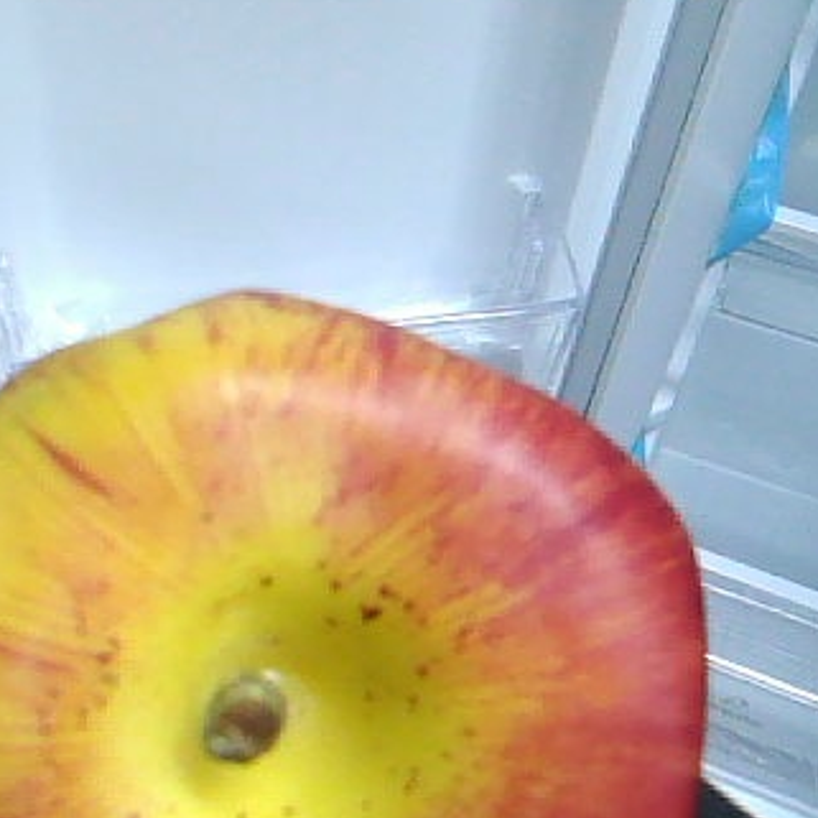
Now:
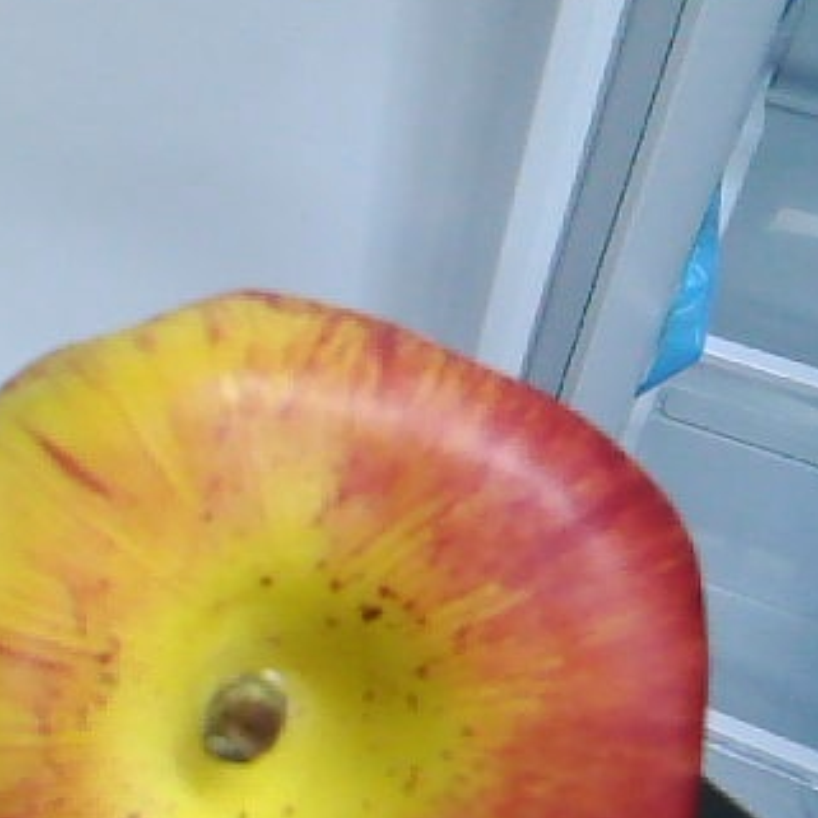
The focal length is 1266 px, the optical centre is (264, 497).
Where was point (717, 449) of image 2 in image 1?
[775, 345]
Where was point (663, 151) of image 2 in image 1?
out of view
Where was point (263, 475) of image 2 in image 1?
moved
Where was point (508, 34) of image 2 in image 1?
out of view
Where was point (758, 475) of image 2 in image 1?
[815, 370]
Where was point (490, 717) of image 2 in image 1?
moved
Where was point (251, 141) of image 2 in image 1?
out of view
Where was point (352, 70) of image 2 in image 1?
out of view
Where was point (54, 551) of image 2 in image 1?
moved
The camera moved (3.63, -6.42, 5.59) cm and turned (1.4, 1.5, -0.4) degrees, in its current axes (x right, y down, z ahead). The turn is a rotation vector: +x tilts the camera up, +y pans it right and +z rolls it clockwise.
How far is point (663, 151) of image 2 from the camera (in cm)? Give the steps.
Same point in image 1: out of view, so can't triangulate
Depth ~ 50.2 cm
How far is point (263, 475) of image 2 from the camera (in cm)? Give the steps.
Same point in image 1: it moved, so can't triangulate
Depth ~ 9.4 cm
